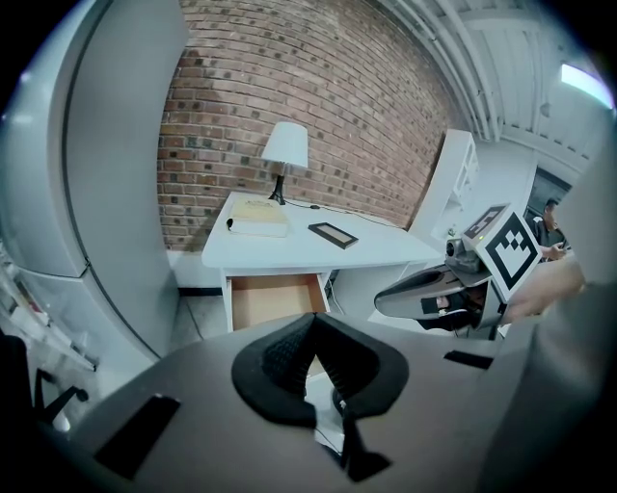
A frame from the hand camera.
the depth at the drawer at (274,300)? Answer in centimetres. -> Around 48.2 centimeters.
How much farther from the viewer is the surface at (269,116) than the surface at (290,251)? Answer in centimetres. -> Looks like 21.4 centimeters.
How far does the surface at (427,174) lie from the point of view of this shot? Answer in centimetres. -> The surface at (427,174) sits about 123.1 centimeters away.
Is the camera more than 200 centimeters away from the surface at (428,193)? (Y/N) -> N
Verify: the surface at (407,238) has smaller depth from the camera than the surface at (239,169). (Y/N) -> N
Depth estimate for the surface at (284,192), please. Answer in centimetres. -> The camera is 80.9 centimeters from the surface at (284,192).
